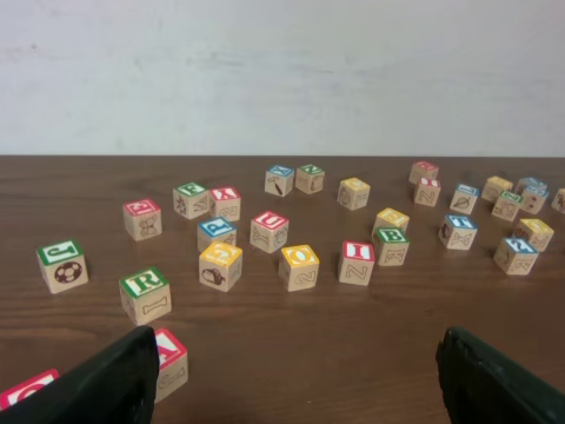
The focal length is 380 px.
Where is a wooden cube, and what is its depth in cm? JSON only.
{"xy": [61, 259], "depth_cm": 31.8}
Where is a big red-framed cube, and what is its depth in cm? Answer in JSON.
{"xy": [271, 224], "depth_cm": 40.4}
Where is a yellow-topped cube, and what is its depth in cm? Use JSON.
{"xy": [299, 260], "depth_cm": 35.6}
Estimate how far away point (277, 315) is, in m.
0.335
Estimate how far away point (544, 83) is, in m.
0.713
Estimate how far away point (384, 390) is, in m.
0.282
